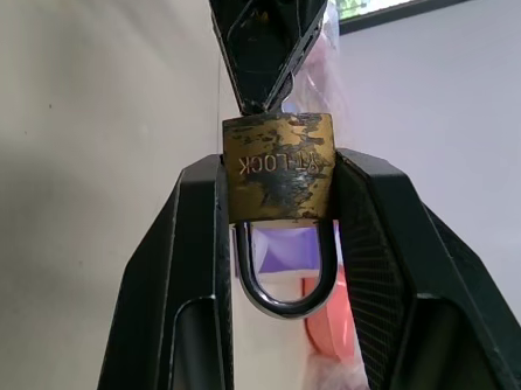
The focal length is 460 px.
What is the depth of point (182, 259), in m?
0.07
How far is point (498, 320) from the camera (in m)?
0.06
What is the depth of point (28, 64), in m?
0.18
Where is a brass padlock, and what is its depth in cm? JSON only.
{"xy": [277, 169], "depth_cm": 9.4}
